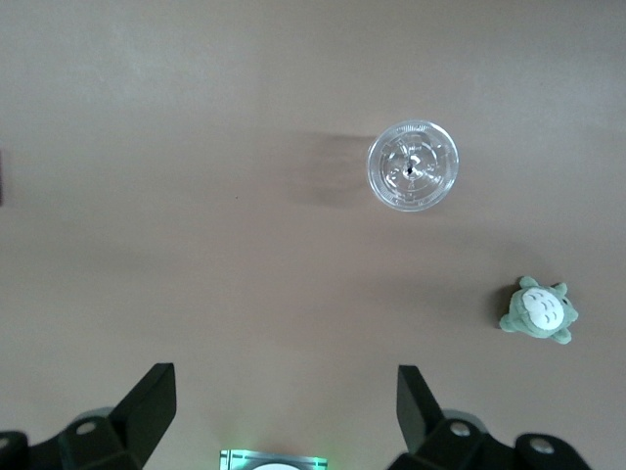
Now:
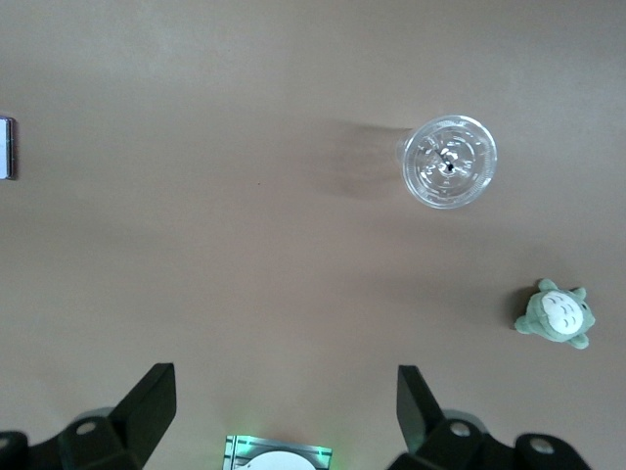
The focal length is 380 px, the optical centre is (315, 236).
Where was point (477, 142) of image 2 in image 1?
[438, 145]
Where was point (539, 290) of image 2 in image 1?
[520, 287]
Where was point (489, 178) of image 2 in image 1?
[453, 179]
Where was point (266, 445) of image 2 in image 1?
[261, 458]
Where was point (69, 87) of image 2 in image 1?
[48, 114]
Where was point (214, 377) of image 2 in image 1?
[205, 391]
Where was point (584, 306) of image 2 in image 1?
[565, 302]
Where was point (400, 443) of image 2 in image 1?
[398, 446]
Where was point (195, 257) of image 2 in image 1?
[178, 272]
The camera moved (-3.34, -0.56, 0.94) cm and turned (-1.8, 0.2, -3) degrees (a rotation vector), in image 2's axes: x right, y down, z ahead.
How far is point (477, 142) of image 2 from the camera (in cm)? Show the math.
Same point in image 1: (438, 145)
Lens distortion: small
Without the rotation = (438, 145) rotated by (1.8, -0.2, 3) degrees = (442, 139)
Shift in x = 442 - 477 = -35 px
Pixels from centre = 442 - 315 = 127 px
Depth = (focal length · move right - pixels from centre · move ahead) / shift = (380 · (-3.34) - 127 · 0.94) / (-35) = (-1269.2 - 119.38) / (-35) = -1388.58 / (-35) = 39.7 cm
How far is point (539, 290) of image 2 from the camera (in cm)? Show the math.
Same point in image 1: (520, 287)
Lens distortion: small
Without the rotation = (520, 287) rotated by (1.8, -0.2, 3) degrees = (515, 285)
Shift in x = 515 - 539 = -24 px
Pixels from centre = 515 - 315 = 200 px
Depth = (focal length · move right - pixels from centre · move ahead) / shift = (380 · (-3.34) - 200 · 0.94) / (-24) = (-1269.2 - 188) / (-24) = -1457.2 / (-24) = 60.7 cm
